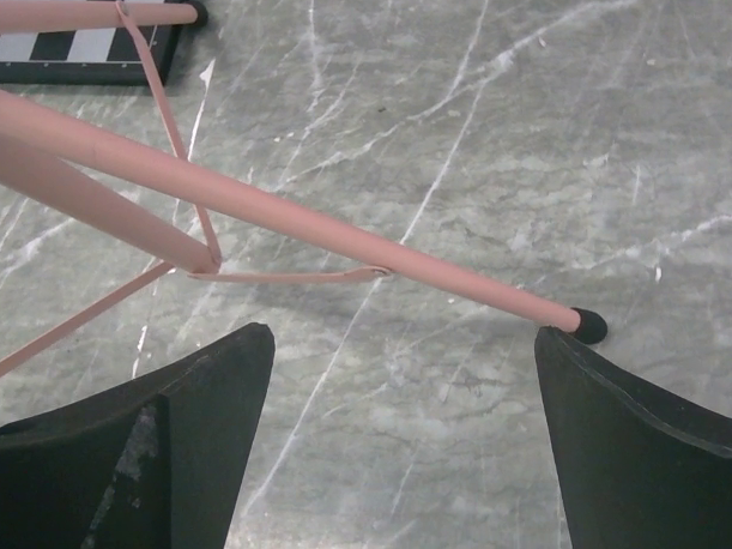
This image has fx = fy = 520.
(1) Can you tell me which is farther away, the point at (702, 336) or the point at (5, 312)?
Solution: Given the point at (702, 336) and the point at (5, 312), the farther one from the lens is the point at (5, 312).
(2) Length of the straight line joining the point at (334, 47) and the point at (695, 474) (inches)?
Solution: The real-world distance between the point at (334, 47) and the point at (695, 474) is approximately 16.0 inches.
(3) How much further from the camera does the point at (334, 47) appear to be than the point at (483, 435) (inches)?
Solution: The distance from the camera to the point at (334, 47) minus the distance to the point at (483, 435) comes out to 3.9 inches.
(4) In this image, which is closer: the point at (64, 50) or the point at (695, 474)?
Solution: The point at (64, 50) and the point at (695, 474) differ in depth, and the closer of them is the point at (695, 474).
(5) What's the 3D distance the point at (5, 312) to the point at (702, 336) (inches)?
Solution: The 3D distance between the point at (5, 312) and the point at (702, 336) comes to 18.9 inches.
